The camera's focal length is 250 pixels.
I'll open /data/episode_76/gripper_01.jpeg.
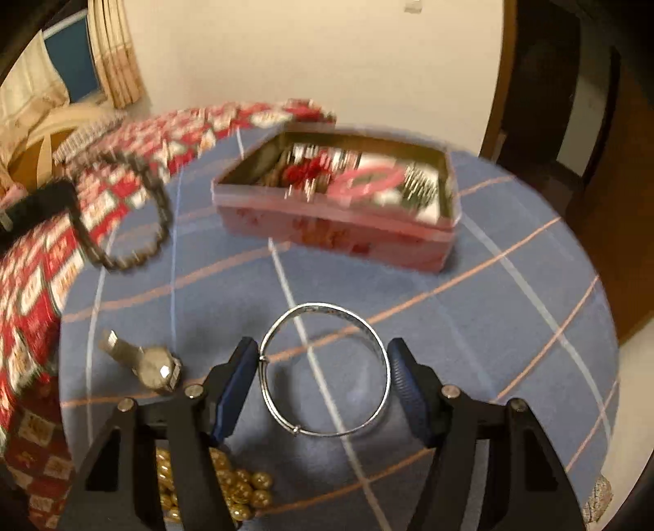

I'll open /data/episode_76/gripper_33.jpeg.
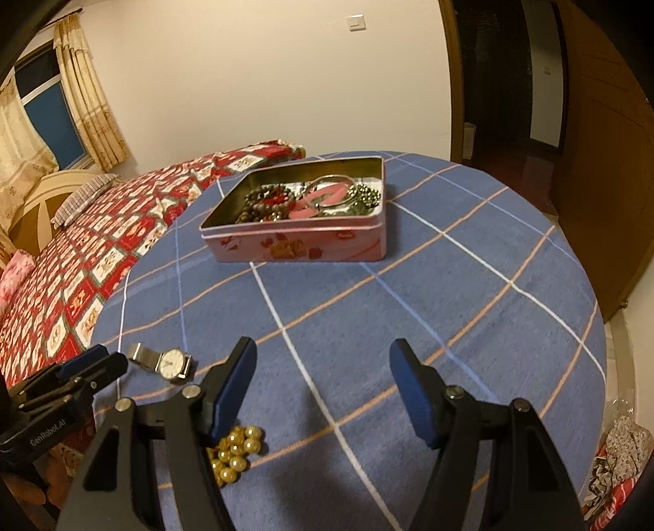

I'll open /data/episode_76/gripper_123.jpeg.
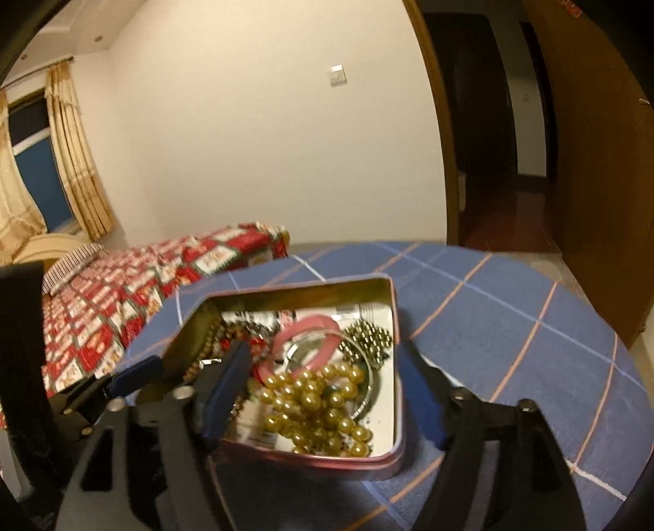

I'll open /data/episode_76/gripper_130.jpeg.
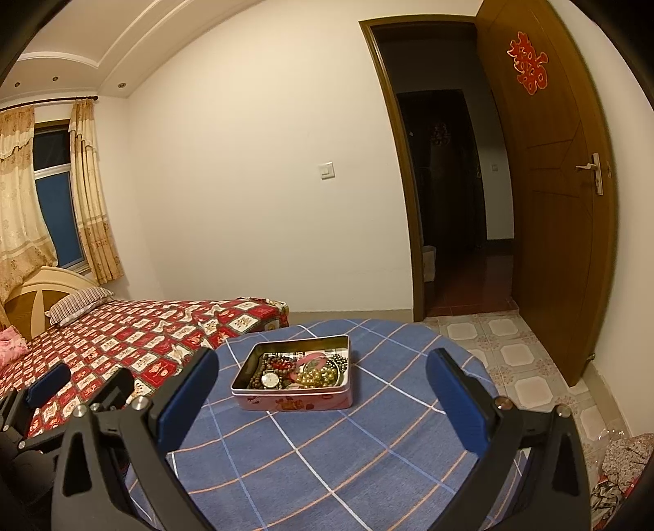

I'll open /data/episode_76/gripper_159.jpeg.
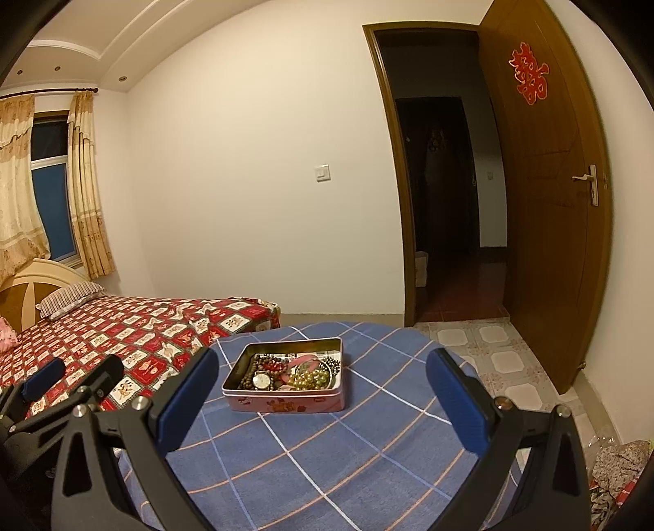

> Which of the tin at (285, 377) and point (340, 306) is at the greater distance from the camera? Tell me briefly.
It's point (340, 306).
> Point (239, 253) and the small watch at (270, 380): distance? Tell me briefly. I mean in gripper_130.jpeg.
My estimate is 1503 millimeters.
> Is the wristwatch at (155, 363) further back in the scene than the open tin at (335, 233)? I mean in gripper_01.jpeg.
no
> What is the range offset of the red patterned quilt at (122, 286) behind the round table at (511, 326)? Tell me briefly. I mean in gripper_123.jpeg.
That's about 321 millimeters.
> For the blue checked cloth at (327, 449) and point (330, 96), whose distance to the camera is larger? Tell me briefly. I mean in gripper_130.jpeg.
Looks like point (330, 96).
